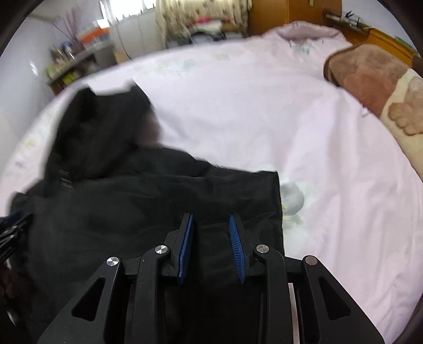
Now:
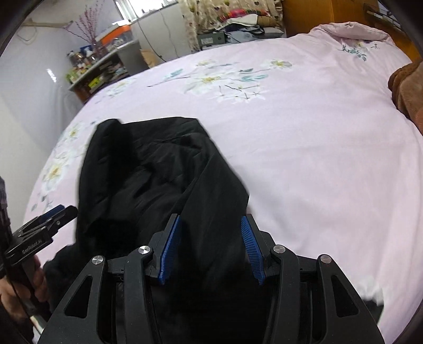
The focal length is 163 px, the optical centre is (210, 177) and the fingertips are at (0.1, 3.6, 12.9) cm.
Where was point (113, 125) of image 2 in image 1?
[85, 94]
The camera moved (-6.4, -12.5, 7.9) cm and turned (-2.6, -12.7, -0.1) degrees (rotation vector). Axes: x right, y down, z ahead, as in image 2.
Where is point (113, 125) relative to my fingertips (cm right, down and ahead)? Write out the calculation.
Match in image 1: (85, 94)
Lens distortion: too large to triangulate
Estimated depth ≈ 21.0 cm
Right of the camera ≈ -15.0 cm
Down from the camera ≈ -8.1 cm
From the fingertips = (right, down, depth) - fingertips = (-15.0, -8.1, 21.0) - (0.1, 3.6, 12.9) = (-15.1, -11.7, 8.1) cm
Between the fingers? no
